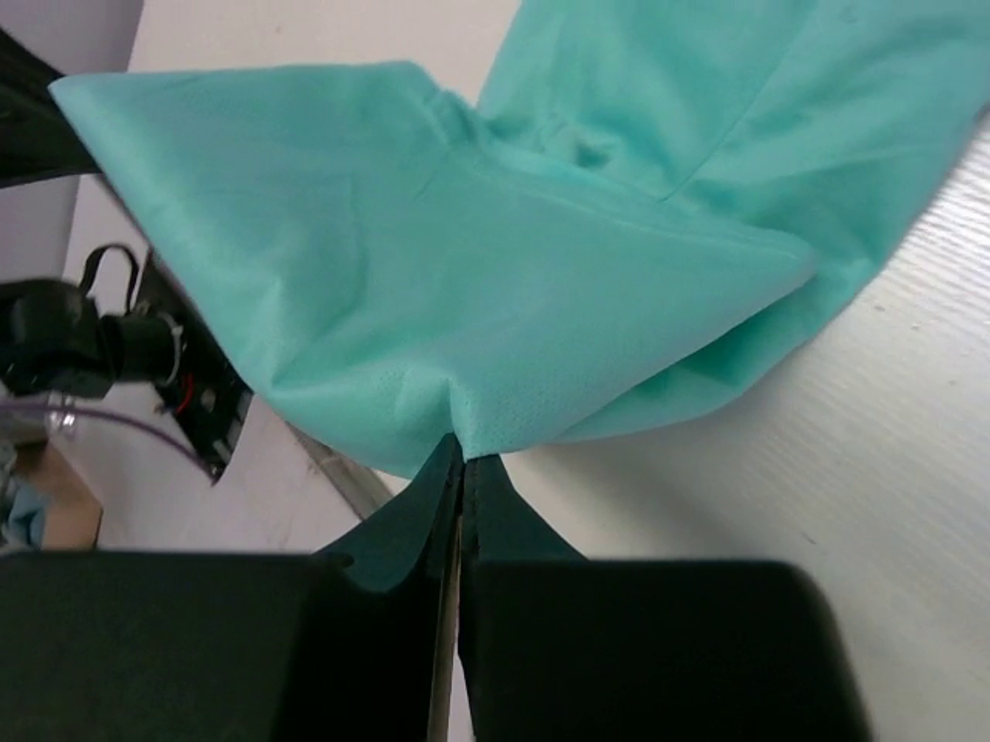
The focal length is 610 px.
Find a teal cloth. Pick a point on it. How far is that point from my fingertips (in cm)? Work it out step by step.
Where the fingertips would meet: pixel (469, 447), depth ≈ 14.9 cm
Teal cloth: pixel (661, 266), depth ≈ 23.7 cm
Ahead = object depth - fingertip depth = 23.7 - 14.9 = 8.8 cm
Right of the fingertips ≈ 7.1 cm
Down from the fingertips ≈ -6.1 cm
Total distance = √(ahead² + right² + down²) = √(8.8² + 7.1² + (-6.1)²) = 12.8 cm
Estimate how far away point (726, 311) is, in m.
0.23
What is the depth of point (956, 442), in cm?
21.7
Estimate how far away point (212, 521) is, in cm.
54.2
